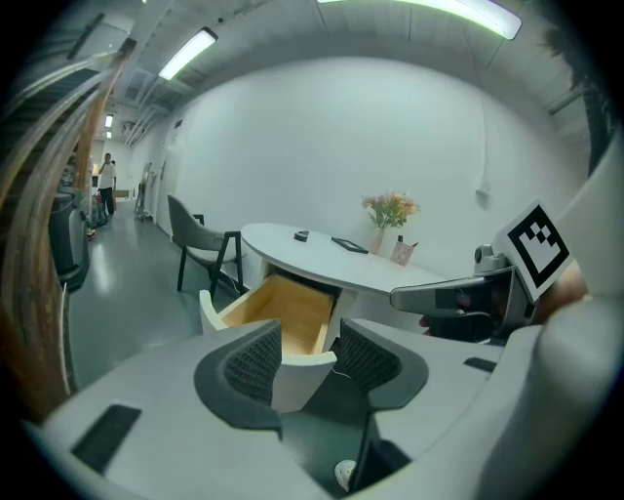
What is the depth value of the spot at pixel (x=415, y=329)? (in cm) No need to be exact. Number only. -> 76
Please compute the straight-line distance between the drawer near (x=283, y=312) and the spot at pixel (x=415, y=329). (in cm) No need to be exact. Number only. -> 86
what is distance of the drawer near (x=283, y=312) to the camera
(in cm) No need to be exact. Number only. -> 49
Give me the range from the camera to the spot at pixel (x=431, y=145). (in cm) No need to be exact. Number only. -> 64
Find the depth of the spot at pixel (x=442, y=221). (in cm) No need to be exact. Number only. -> 69
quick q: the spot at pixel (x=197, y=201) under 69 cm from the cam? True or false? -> False
